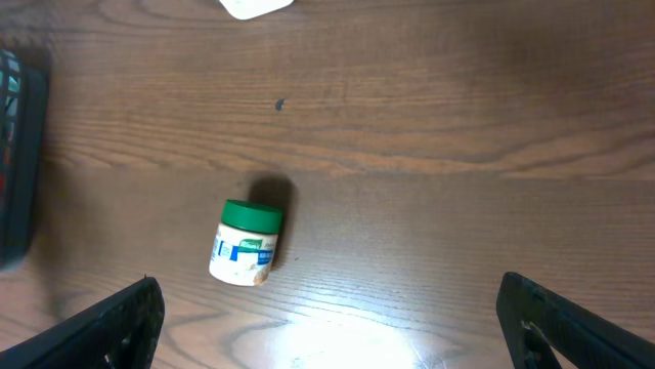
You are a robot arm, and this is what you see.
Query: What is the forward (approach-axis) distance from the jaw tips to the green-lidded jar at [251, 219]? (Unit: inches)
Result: 9.1
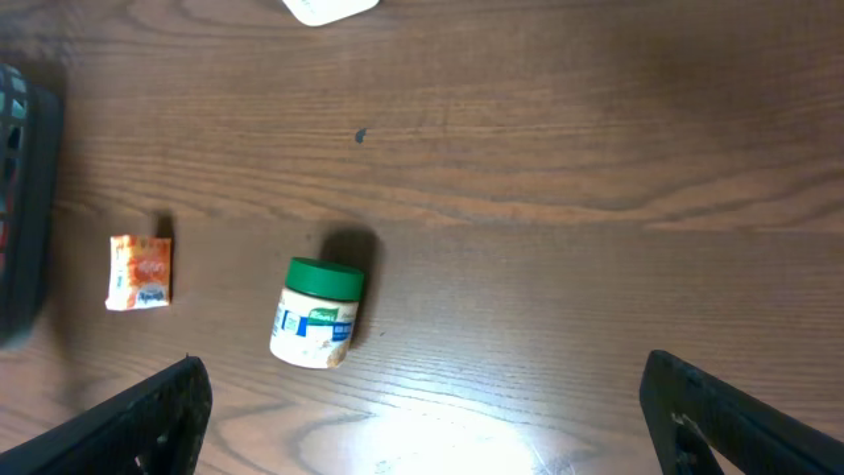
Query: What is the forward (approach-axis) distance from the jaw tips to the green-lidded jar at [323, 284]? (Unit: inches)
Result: 9.0
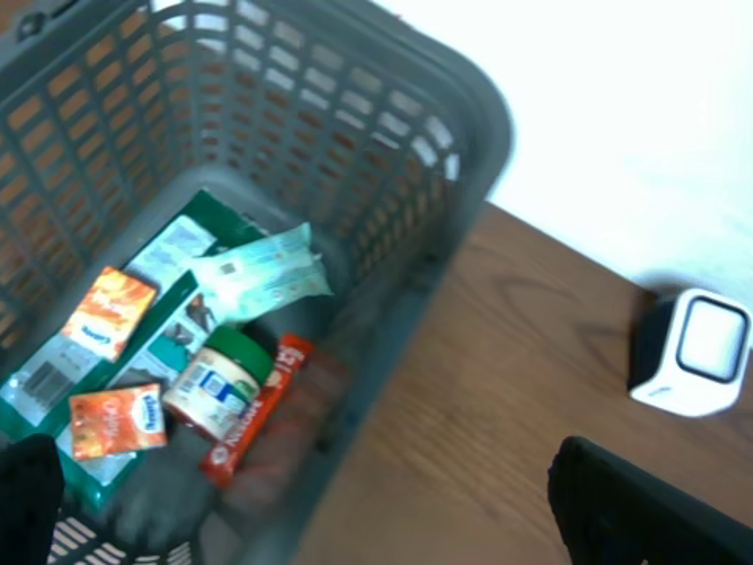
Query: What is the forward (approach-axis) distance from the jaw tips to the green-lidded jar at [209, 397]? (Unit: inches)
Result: 10.4
